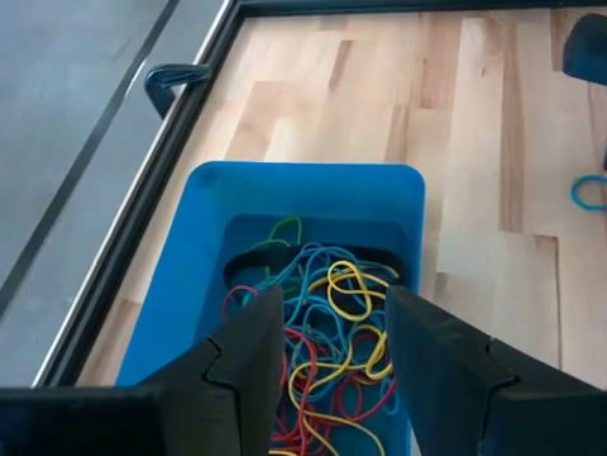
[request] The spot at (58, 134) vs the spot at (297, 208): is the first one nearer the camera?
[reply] No.
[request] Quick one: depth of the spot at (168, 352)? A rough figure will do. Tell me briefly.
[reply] Approximately 0.31 m.
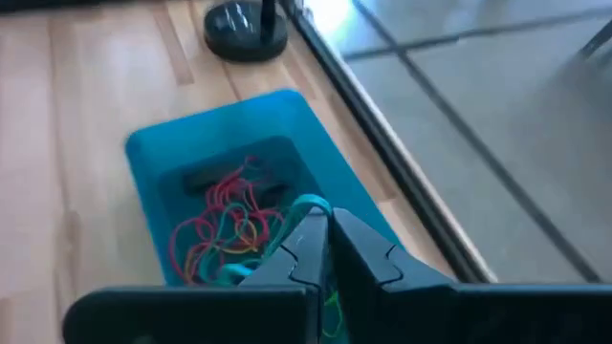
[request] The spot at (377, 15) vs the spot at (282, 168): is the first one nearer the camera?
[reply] No.
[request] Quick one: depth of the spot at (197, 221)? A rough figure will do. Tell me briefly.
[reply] Approximately 0.32 m.
